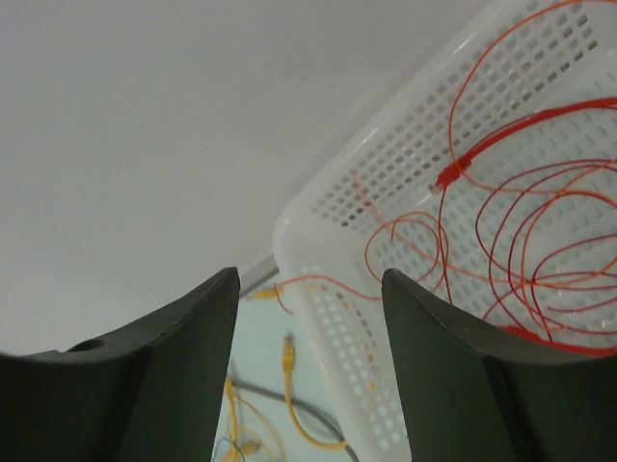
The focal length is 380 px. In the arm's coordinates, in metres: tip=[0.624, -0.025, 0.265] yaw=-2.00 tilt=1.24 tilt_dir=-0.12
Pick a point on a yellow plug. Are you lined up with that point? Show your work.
Yellow plug: pixel (287, 344)
Going straight down, the gripper lands at: (495, 298)
Offset right in the picture: about -0.249 m
Offset up in the picture: about -0.045 m
Picture right, in the arm's axes = (cos(yaw), sin(yaw)) = (cos(-2.00), sin(-2.00)) = (-0.416, -0.909)
Picture up, in the arm's axes = (-sin(yaw), cos(yaw)) = (0.909, -0.416)
Move = offset right * picture right + offset up * picture up = -0.249 * (-0.416, -0.909) + (-0.045) * (0.909, -0.416) = (0.063, 0.245) m
New position = tip + move = (0.624, -0.025) + (0.063, 0.245) = (0.687, 0.220) m
Length of the move = sqrt(0.063^2 + 0.245^2) = 0.253 m
Lined up (within 0.02 m)? 0.253 >= 0.02, so no
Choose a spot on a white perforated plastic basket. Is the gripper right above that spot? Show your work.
White perforated plastic basket: pixel (557, 62)
Going straight down, the gripper lands at: (495, 298)
Offset right in the picture: about 0.074 m
Offset up in the picture: about 0.179 m
Picture right, in the arm's axes = (cos(yaw), sin(yaw)) = (cos(-2.00), sin(-2.00)) = (-0.416, -0.909)
Picture up, in the arm's axes = (-sin(yaw), cos(yaw)) = (0.909, -0.416)
Move = offset right * picture right + offset up * picture up = 0.074 * (-0.416, -0.909) + 0.179 * (0.909, -0.416) = (0.132, -0.142) m
New position = tip + move = (0.624, -0.025) + (0.132, -0.142) = (0.756, -0.167) m
Length of the move = sqrt(0.132^2 + (-0.142)^2) = 0.194 m
Lined up (within 0.02 m)? 0.194 >= 0.02, so no
